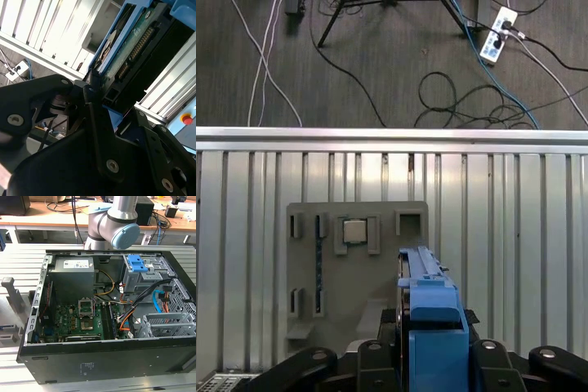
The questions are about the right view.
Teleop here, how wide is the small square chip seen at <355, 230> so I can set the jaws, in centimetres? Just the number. 3
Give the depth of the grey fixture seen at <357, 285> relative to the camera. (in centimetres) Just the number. 47
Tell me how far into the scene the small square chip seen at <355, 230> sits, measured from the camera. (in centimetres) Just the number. 46
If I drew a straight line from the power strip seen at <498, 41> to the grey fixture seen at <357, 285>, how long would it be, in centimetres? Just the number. 126
